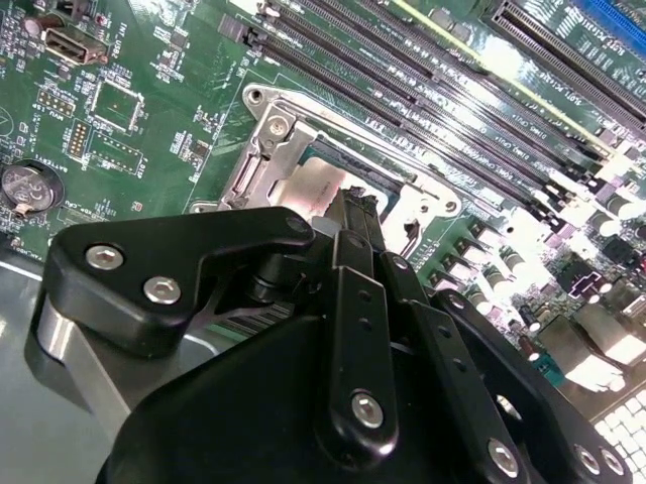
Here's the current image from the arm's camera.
What's the 3D distance point (335,170) to point (164,31) in inches?
Answer:
3.1 inches.
What's the spatial distance between point (141,151) and point (307,77) in inches?
Answer:
2.9 inches.
How much further from the camera does point (307,77) appear to be than point (112,254) in inches?
Answer:
2.9 inches.
distance camera point (164,31)
Answer in inches.
Answer:
5.5 inches.
Tell which is farther away: point (563,272) or point (141,151).
Answer:
Point (563,272).
